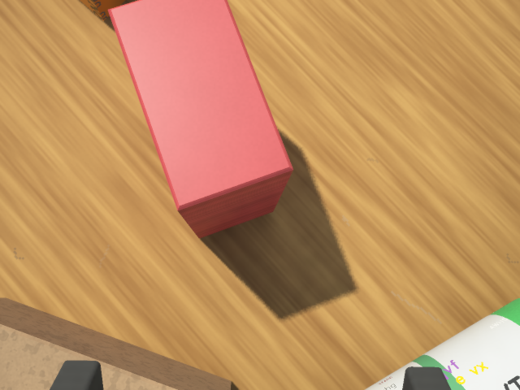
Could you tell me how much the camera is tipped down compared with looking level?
79 deg
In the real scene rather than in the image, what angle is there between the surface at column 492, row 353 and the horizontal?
53 deg
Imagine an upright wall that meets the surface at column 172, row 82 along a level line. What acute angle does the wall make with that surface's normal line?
0 deg
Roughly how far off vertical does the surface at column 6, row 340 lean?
90 deg
